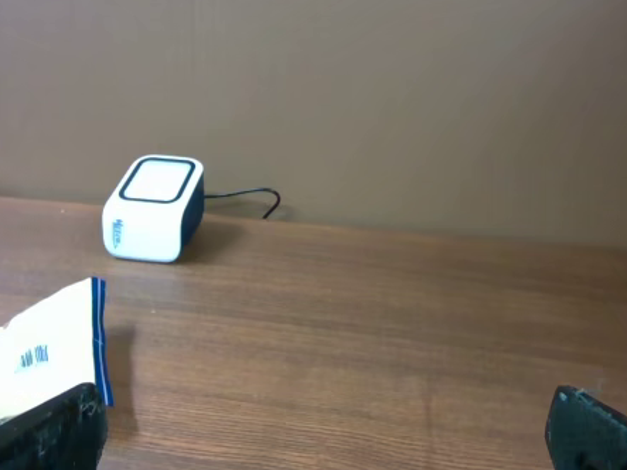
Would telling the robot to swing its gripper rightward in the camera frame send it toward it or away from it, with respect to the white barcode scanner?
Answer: away from it
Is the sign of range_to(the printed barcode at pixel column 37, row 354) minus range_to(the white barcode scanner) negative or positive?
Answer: negative
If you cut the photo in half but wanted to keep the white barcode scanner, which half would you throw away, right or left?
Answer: right
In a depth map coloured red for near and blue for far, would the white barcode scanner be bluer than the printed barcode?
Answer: yes
